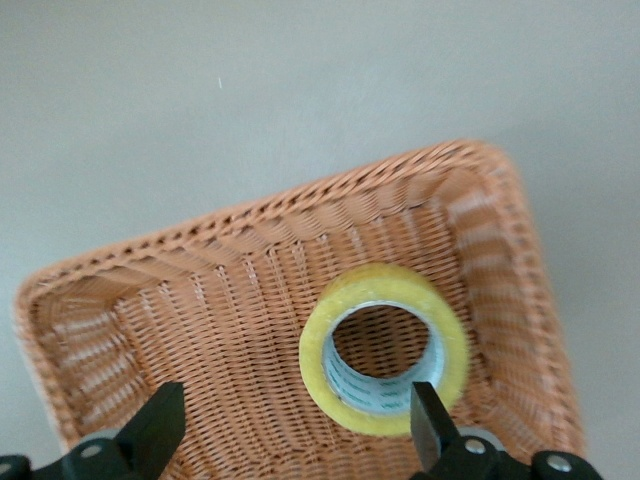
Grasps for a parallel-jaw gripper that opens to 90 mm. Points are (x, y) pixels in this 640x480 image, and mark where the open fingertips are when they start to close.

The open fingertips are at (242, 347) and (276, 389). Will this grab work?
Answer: No

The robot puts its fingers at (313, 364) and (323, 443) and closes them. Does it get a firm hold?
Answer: No

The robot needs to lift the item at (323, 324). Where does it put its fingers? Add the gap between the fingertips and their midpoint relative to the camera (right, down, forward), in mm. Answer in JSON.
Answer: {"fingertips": [[290, 358], [346, 347]], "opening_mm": 42, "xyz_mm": [-4, 81, 288]}

